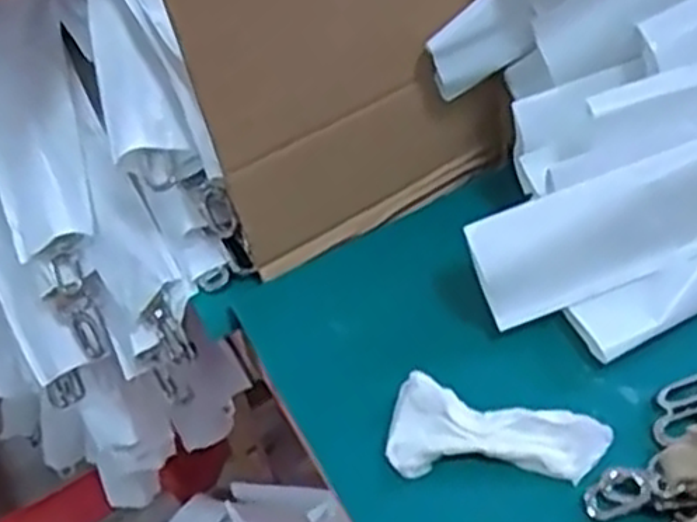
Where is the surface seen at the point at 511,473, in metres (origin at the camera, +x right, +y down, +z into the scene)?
(0.074, 0.097, 0.428)

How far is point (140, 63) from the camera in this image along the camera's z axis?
0.50m

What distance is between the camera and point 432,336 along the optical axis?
0.48 metres

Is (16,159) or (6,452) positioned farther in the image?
(6,452)

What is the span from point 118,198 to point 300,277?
128 mm

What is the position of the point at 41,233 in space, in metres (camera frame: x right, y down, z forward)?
(-0.182, -0.016, 0.552)

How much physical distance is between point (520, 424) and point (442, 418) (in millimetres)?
37

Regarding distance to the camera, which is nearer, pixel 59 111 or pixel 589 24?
pixel 589 24

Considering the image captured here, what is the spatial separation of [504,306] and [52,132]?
30.5 centimetres

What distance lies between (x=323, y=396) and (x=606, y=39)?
0.23 meters

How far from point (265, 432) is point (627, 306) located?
0.88 metres

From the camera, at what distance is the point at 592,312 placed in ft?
1.50

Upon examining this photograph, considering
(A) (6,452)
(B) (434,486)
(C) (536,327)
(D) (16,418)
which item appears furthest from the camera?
(A) (6,452)

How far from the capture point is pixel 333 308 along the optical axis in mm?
499

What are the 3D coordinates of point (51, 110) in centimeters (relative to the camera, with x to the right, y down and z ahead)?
(-18.8, -9.5, 58.5)

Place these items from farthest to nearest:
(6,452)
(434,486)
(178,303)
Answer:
(6,452) > (178,303) > (434,486)

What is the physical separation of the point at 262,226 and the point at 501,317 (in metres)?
0.14

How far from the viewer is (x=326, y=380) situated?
48.1 cm

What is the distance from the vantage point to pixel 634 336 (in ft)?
1.48

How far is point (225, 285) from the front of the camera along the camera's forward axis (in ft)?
1.70

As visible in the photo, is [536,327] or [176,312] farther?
[176,312]

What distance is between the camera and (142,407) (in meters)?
0.65

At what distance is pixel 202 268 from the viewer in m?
0.52
